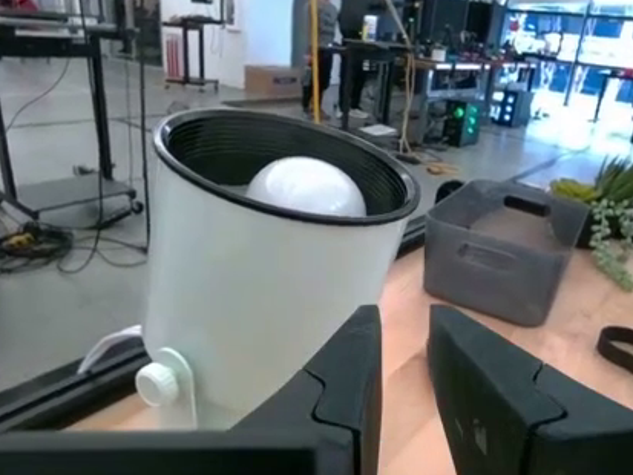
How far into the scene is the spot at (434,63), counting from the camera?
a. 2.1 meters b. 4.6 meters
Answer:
b
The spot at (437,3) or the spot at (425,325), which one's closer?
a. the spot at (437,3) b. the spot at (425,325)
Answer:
b
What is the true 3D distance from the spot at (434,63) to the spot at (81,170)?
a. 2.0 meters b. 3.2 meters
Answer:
b
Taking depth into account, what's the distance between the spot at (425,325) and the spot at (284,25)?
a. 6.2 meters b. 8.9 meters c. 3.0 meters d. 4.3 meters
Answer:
a
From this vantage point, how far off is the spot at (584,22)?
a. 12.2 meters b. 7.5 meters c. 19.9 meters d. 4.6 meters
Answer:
d
